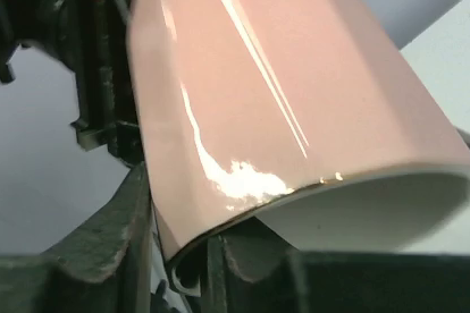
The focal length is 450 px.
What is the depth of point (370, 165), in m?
0.09
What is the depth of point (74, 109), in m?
0.68
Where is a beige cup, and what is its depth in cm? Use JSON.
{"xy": [284, 110], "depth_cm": 9.8}
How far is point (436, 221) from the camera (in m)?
0.13
